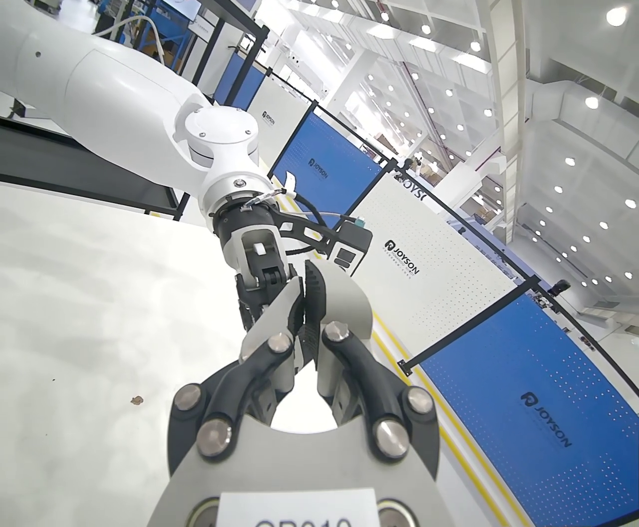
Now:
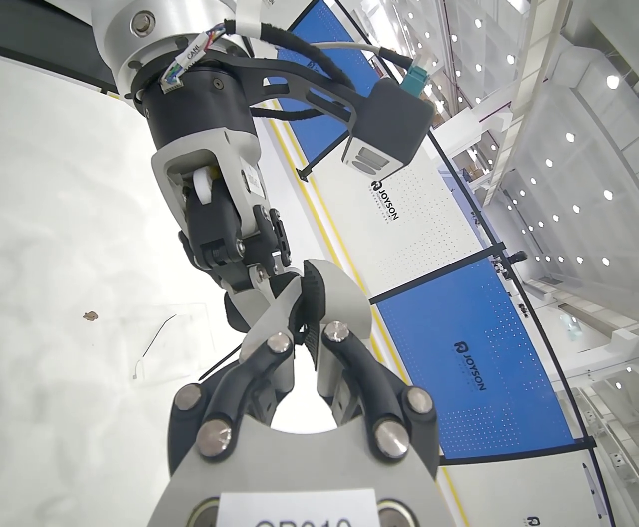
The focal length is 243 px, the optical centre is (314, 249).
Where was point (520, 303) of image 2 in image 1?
[581, 336]
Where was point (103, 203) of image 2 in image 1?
[149, 297]
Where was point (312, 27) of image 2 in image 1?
[308, 133]
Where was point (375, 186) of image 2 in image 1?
[389, 247]
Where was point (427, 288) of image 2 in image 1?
[470, 339]
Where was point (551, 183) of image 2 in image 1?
[568, 207]
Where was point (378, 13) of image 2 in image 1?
[360, 109]
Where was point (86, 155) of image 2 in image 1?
[135, 259]
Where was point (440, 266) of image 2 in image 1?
[477, 313]
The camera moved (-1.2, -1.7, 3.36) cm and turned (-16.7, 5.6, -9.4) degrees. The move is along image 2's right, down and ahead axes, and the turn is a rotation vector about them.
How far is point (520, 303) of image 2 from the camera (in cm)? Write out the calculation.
Match in image 1: (581, 336)
Lens distortion: too large to triangulate
Depth by eye ~ 125.2 cm
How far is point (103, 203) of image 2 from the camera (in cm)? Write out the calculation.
Match in image 1: (149, 297)
Lens distortion: too large to triangulate
Depth by eye ~ 34.5 cm
